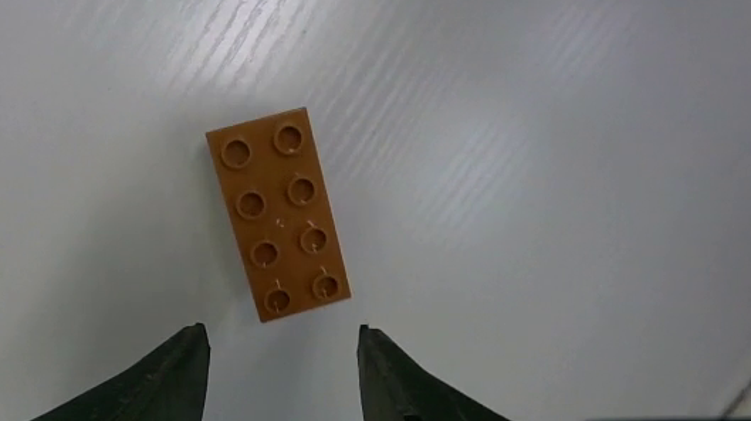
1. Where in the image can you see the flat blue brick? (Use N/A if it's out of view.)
N/A
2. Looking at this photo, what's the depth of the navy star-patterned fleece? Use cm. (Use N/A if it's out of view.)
N/A
